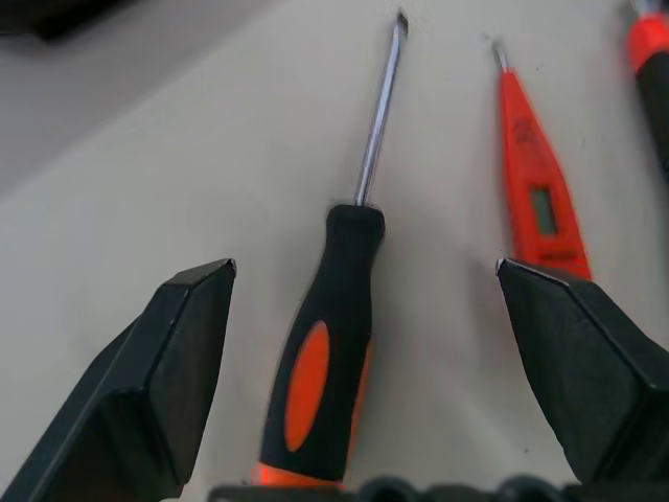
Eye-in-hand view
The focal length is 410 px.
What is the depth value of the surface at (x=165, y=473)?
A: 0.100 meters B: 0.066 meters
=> B: 0.066 meters
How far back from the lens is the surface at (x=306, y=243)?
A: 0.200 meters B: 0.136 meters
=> B: 0.136 meters
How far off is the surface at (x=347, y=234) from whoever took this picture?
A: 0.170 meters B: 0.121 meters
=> B: 0.121 meters
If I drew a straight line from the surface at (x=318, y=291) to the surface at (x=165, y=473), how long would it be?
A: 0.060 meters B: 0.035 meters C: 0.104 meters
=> A: 0.060 meters
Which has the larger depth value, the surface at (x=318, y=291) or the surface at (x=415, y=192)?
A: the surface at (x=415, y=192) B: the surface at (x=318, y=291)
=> A: the surface at (x=415, y=192)
